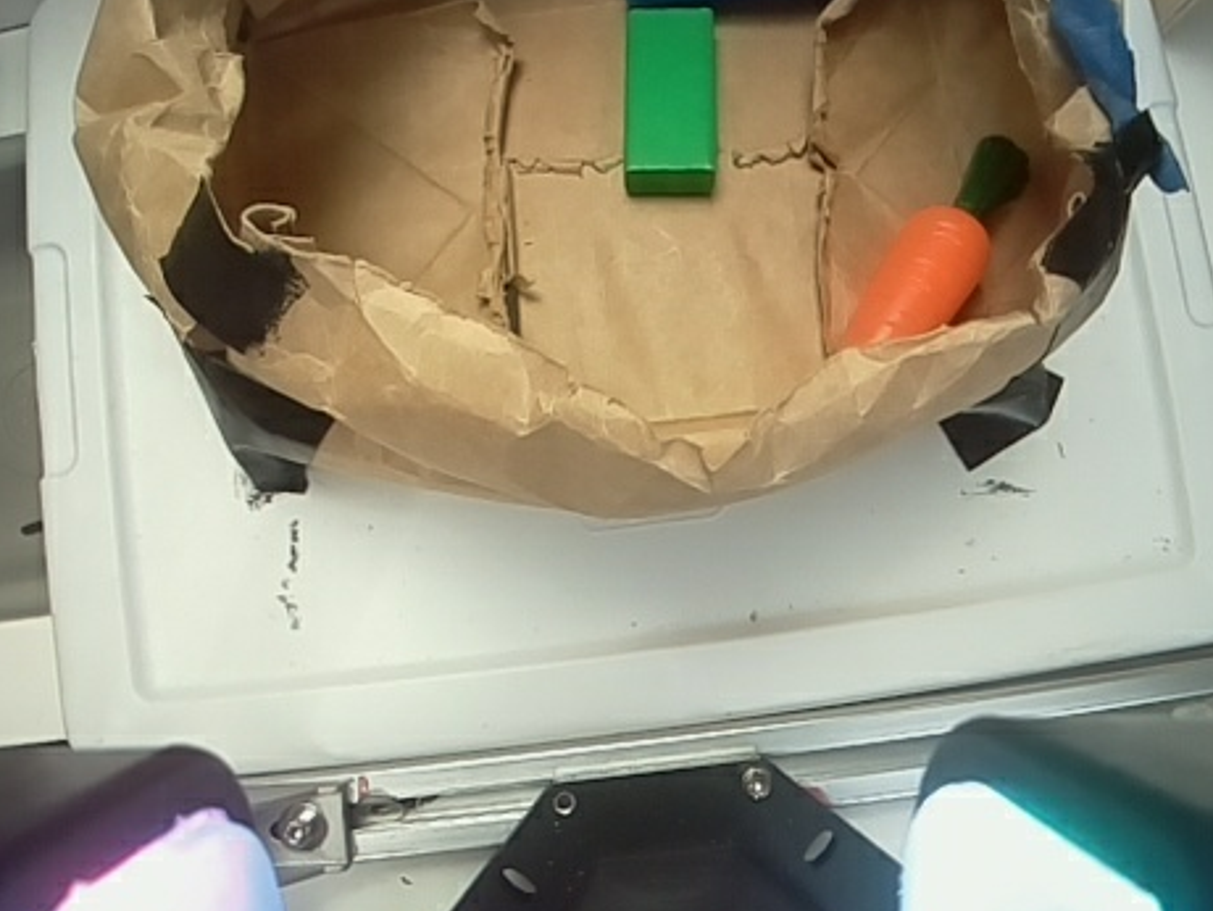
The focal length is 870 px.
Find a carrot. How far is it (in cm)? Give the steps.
Position in the image: (922, 272)
Edges: (903, 228), (984, 278)
Size in the image = sqrt((984 - 903)^2 + (278 - 228)^2) = 95 px
True size: about 3.0 cm
Distance = focal length * true size / size in the image = 870 * 3.0 / 95 = 27.5 cm
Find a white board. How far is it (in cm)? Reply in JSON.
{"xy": [632, 588], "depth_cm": 29.2}
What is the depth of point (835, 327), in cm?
28.9
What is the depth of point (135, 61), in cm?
20.6
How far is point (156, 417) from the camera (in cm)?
29.8
